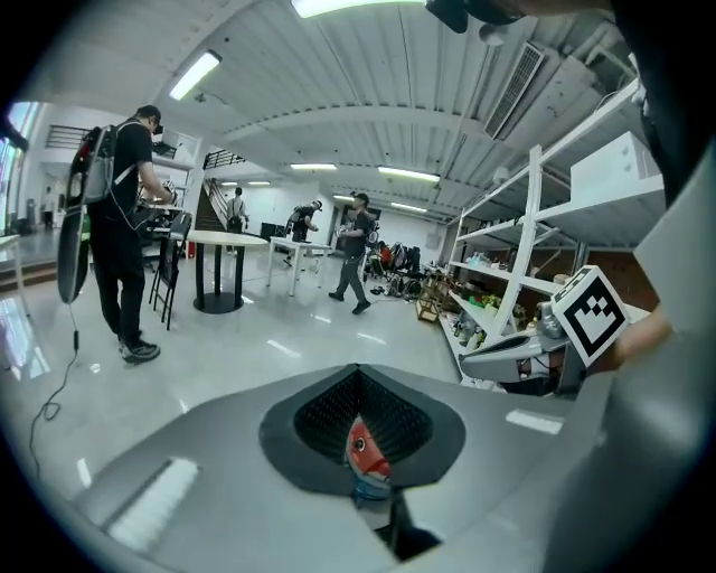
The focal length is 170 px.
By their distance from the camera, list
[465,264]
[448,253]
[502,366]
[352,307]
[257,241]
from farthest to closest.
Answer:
[448,253] → [352,307] → [465,264] → [257,241] → [502,366]

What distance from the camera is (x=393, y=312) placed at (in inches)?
105.06

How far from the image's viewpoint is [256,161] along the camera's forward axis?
3.611 metres

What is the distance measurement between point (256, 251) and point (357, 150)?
4.100 m

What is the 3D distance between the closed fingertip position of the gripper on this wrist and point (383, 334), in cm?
190.5

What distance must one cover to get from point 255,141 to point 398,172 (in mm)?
3355

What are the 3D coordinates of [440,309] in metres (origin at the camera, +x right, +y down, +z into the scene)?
(1.332, 0.393, 2.555)

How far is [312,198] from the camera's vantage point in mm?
5145

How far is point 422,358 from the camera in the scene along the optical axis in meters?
1.580

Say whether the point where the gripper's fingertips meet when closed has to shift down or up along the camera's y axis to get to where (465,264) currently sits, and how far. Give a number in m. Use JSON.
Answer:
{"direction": "up", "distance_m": 0.314}

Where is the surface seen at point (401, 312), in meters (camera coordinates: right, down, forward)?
(0.728, 0.464, 2.757)

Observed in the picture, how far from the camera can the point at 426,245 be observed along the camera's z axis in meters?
5.361

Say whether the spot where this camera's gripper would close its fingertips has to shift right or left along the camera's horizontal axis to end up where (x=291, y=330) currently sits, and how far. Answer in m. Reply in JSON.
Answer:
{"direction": "left", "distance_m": 0.645}

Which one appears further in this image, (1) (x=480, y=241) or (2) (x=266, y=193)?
(2) (x=266, y=193)

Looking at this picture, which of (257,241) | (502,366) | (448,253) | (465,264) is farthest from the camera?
(448,253)

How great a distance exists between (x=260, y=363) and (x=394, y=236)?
5.221m

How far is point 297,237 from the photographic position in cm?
228.2

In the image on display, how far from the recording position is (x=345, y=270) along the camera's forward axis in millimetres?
2386

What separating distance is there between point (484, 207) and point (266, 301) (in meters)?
3.140

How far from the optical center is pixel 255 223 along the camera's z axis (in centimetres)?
556.4

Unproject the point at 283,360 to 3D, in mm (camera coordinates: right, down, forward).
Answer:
(-551, 567, 1145)

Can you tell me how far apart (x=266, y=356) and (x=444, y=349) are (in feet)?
6.194

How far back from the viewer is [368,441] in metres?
0.400

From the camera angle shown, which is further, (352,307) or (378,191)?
(378,191)

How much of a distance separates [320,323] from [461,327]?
164.9 centimetres

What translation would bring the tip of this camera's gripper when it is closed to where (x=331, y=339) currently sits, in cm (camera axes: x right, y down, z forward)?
(-25.7, 47.6, 147.4)

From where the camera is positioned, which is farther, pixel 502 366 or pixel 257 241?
pixel 257 241
